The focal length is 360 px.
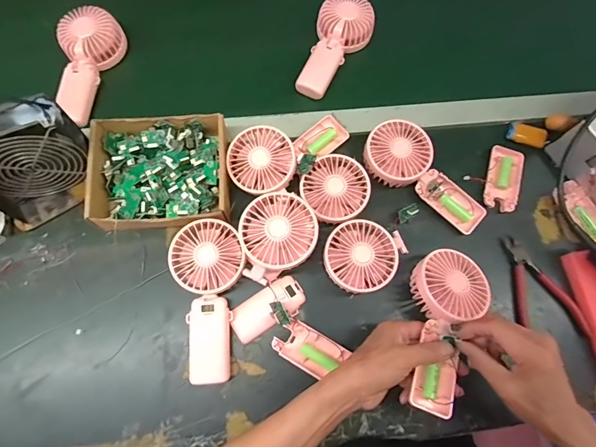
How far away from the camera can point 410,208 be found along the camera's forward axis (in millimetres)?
486

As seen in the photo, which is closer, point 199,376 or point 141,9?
point 199,376

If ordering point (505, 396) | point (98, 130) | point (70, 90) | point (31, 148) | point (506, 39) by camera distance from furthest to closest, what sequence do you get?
point (506, 39)
point (70, 90)
point (98, 130)
point (31, 148)
point (505, 396)

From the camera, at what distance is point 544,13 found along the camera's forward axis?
89.5 centimetres

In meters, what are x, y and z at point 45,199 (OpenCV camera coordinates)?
(-0.328, -0.031, 0.473)

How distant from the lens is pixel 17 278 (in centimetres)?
44.7

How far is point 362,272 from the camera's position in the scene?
43.2 centimetres

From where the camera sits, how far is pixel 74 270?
17.88 inches

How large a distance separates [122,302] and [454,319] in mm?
394

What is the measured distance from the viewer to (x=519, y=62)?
3.437ft

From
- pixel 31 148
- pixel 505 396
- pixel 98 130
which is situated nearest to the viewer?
pixel 505 396

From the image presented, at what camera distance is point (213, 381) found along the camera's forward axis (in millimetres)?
406

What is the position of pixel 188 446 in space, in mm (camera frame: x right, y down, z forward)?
(-122, 248, 405)

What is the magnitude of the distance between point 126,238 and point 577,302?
0.58 meters

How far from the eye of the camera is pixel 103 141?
47.1 cm

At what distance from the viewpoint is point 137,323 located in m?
0.45

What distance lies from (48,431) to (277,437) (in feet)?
0.86

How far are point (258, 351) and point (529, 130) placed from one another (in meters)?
0.49

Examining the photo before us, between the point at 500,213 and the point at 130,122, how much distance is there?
1.671ft

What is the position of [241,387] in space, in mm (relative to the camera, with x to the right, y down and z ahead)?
(-66, 191, 425)

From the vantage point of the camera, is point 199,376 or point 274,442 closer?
point 274,442

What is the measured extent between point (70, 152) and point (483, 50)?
1.18 m

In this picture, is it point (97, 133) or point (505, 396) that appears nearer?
point (505, 396)
